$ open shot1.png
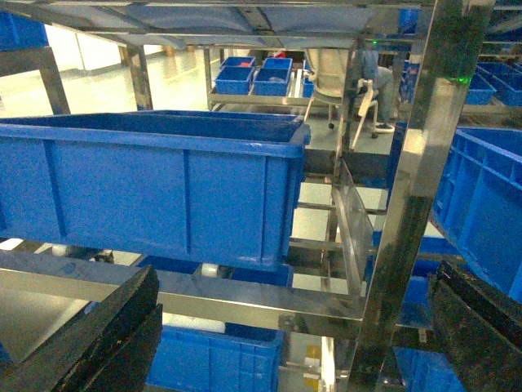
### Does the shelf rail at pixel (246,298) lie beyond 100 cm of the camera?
No.

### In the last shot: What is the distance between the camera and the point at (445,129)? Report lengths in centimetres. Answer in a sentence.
From where the picture was taken, the point at (445,129) is about 26.5 cm away.

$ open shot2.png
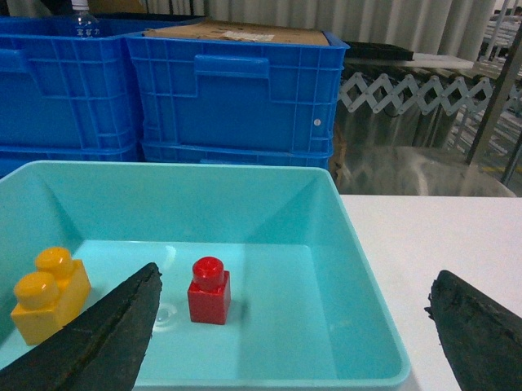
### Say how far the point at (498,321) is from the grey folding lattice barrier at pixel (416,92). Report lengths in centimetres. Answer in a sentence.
Measured in 3D, the distance from the point at (498,321) to the grey folding lattice barrier at pixel (416,92) is 134.8 cm.

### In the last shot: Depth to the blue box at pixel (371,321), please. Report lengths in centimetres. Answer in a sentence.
The blue box at pixel (371,321) has a depth from the camera of 19.1 cm.

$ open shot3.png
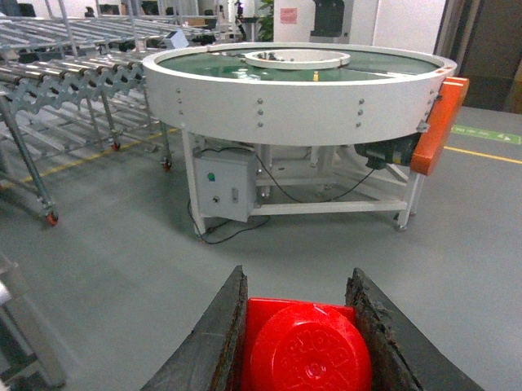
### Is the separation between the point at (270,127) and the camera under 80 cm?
No.

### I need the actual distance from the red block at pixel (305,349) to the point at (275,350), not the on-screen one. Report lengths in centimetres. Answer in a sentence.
The straight-line distance between the red block at pixel (305,349) and the point at (275,350) is 0.7 cm.

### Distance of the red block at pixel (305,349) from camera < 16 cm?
Yes.

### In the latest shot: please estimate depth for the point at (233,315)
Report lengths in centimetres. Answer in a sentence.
The distance from the camera to the point at (233,315) is 7.4 cm.

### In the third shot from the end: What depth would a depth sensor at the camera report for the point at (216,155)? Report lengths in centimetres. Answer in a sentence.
The point at (216,155) appears at a camera distance of 39.5 cm.

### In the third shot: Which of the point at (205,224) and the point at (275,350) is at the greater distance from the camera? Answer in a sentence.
Comparing the point at (205,224) with the point at (275,350), the object at greater depth is the point at (205,224).

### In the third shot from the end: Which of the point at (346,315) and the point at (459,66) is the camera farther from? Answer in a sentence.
Of the two, the point at (346,315) and the point at (459,66), the farther is the point at (346,315).

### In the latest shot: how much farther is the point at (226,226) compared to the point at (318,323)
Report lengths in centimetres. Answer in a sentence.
Relative to the point at (318,323), the point at (226,226) is further back by 183.1 cm.

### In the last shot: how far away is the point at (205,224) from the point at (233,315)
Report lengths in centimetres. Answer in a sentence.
The segment joining the point at (233,315) and the point at (205,224) has a length of 182.8 cm.

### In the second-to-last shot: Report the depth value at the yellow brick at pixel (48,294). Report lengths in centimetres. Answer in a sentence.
The yellow brick at pixel (48,294) is at a depth of 24.6 cm.

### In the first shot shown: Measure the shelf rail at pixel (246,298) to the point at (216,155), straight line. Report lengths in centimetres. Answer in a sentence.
The direct distance between the shelf rail at pixel (246,298) and the point at (216,155) works out to 17.6 cm.

